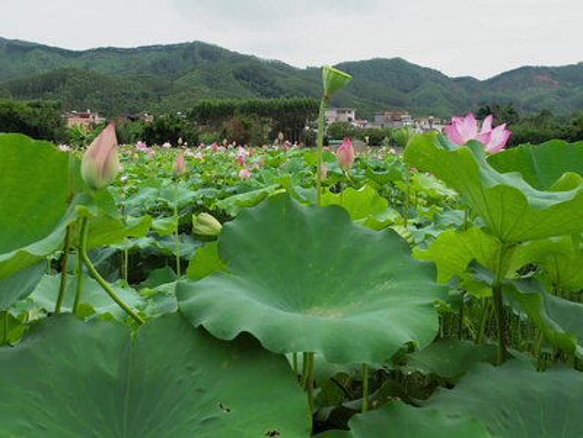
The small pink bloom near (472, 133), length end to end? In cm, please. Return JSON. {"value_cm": 17}
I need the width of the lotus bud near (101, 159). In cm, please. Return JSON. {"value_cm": 6}
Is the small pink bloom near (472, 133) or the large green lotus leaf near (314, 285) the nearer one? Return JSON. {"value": "large green lotus leaf"}
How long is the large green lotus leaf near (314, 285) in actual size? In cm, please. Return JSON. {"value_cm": 49}
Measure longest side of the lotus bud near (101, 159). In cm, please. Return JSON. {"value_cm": 12}
